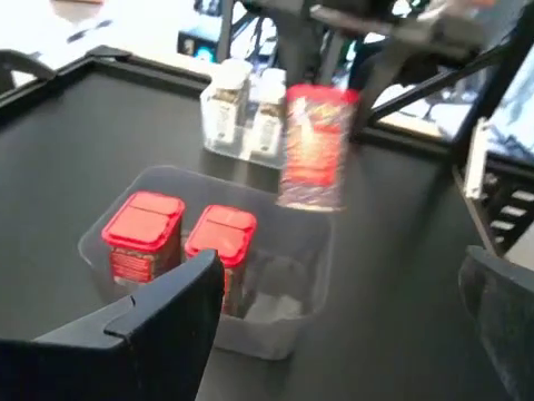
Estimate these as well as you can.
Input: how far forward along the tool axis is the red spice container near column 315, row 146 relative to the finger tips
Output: around 5.7 in
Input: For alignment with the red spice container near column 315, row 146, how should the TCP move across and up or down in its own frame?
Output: 0.2 in to the left and 0.4 in up
